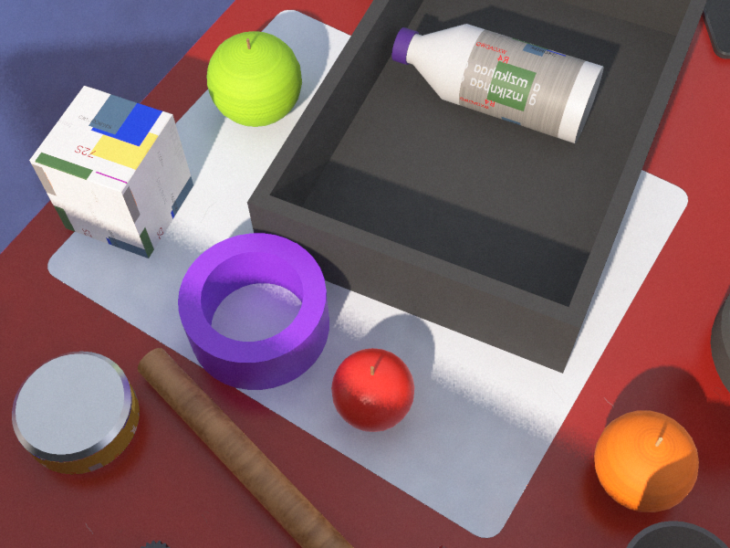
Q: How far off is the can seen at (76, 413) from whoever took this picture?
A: About 67.7 cm
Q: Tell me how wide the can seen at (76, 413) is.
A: About 8.3 cm
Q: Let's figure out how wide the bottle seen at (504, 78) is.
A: About 6.6 cm
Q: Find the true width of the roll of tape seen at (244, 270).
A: About 10.6 cm
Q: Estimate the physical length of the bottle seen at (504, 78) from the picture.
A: About 17.8 cm
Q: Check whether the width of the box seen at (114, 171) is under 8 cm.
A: No
